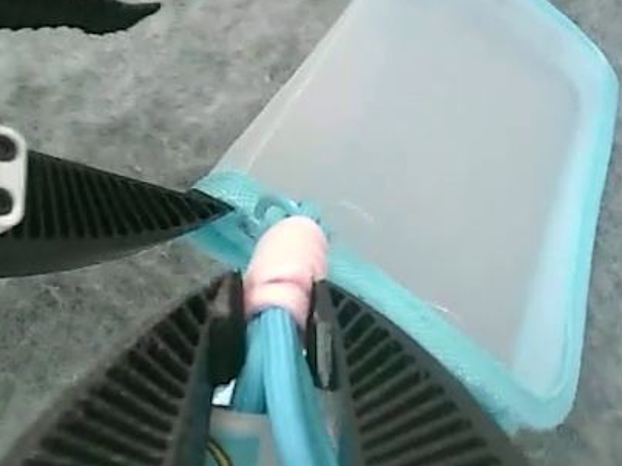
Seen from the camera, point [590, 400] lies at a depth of 0.297 m.
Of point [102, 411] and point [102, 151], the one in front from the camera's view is point [102, 411].
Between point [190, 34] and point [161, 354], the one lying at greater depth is point [190, 34].
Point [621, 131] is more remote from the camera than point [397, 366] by 0.226 m.
